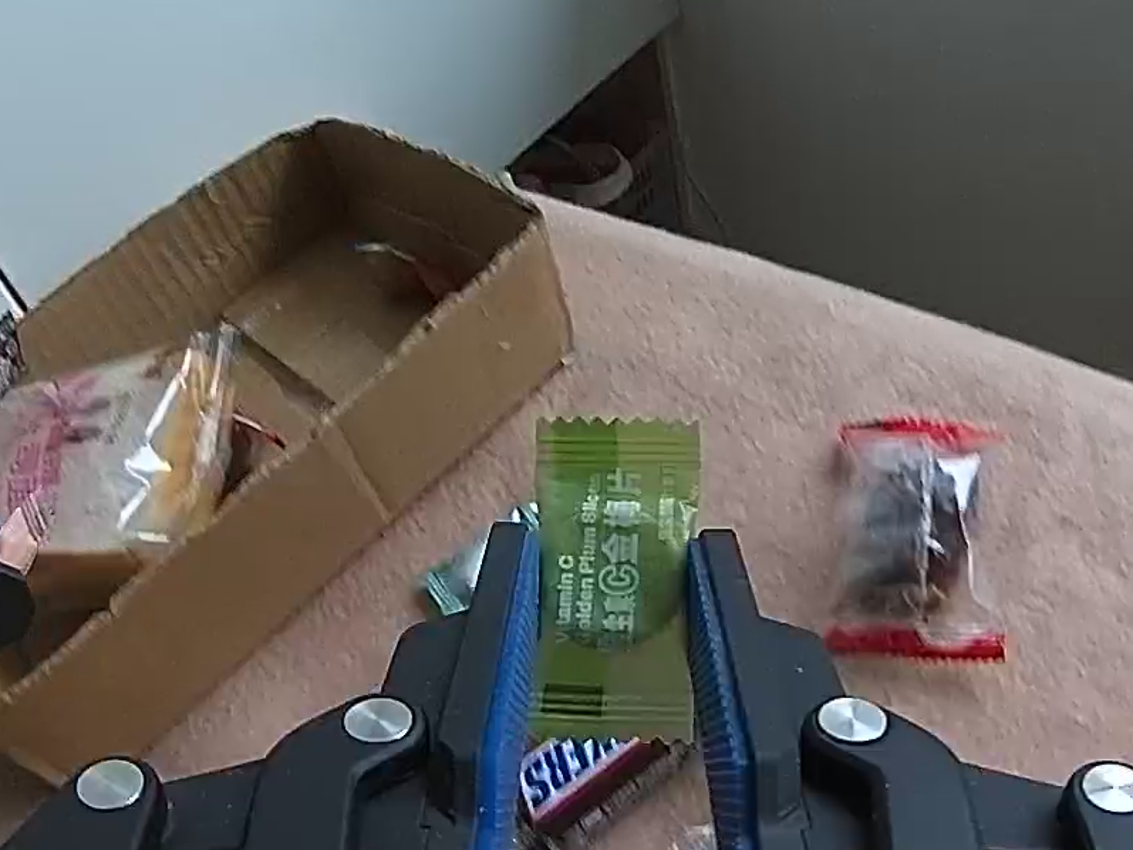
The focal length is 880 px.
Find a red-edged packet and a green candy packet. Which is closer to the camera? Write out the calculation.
Red-edged packet: at (916, 597), depth ~ 22.2 cm
Green candy packet: at (614, 488), depth ~ 12.3 cm
Comparison: 12.3 < 22.2
Closer: green candy packet
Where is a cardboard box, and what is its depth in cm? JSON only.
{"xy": [378, 391], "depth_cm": 25.4}
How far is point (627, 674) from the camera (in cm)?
11.4
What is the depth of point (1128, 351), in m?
0.73
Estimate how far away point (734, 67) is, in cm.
80.7
